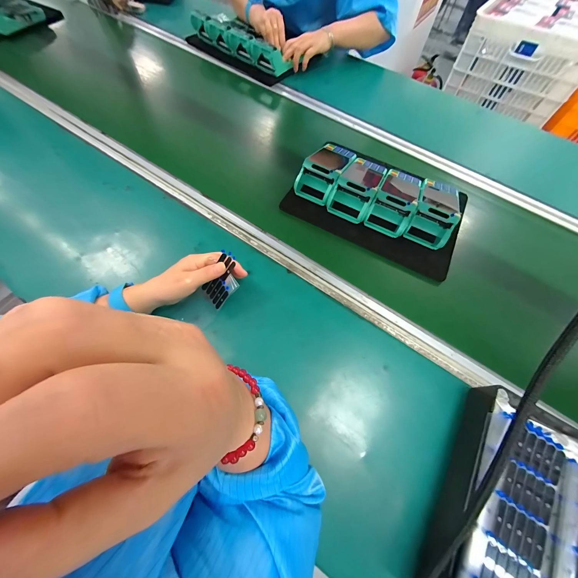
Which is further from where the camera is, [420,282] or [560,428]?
[420,282]

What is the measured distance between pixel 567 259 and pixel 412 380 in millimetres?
445

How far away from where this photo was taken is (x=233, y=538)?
16.4 centimetres

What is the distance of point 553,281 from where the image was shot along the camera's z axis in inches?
19.59

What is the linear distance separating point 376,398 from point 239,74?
0.88 metres

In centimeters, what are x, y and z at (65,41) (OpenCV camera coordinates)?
(-64.4, -71.3, 70.9)

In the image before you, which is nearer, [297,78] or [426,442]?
[426,442]

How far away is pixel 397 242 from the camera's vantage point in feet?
1.56

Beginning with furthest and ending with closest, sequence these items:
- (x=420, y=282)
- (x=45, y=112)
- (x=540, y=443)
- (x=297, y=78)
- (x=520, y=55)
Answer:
1. (x=520, y=55)
2. (x=297, y=78)
3. (x=45, y=112)
4. (x=420, y=282)
5. (x=540, y=443)

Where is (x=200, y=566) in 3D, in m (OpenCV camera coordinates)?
(-0.053, 0.166, 0.147)

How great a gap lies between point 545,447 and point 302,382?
285 millimetres

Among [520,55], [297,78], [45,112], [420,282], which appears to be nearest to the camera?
[420,282]

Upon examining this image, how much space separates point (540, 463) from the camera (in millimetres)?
269

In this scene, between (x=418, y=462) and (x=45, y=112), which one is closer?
(x=418, y=462)

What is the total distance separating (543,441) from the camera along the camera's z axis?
0.909 feet

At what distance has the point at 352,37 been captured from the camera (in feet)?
2.32

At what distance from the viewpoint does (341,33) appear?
27.21 inches

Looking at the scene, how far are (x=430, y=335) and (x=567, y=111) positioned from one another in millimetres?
1368

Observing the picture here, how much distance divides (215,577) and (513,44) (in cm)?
161.1

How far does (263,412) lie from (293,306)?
25.6 centimetres

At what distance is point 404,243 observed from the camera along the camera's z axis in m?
0.47

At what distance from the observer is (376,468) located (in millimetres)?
322

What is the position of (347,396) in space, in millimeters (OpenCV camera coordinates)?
(86, 159, 364)
